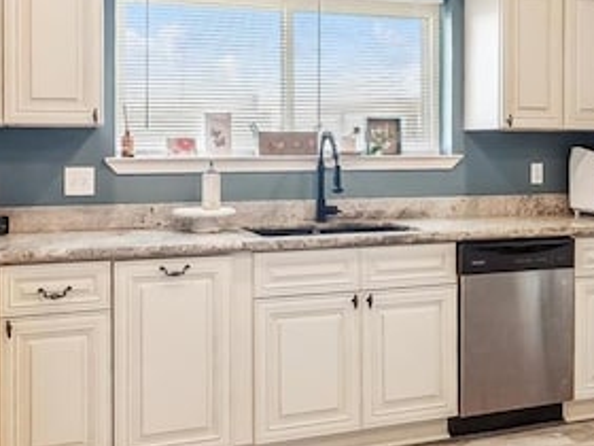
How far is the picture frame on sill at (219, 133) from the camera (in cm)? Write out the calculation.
Opposite edges: (218, 111), (218, 155)
Actual size ≈ 21.3 cm
Apparent size = 155 - 111 = 44 px
Focal length ≈ 690 px
Depth = focal length × actual size / apparent size = 690 × 21.3 / 44 = 334.0 cm
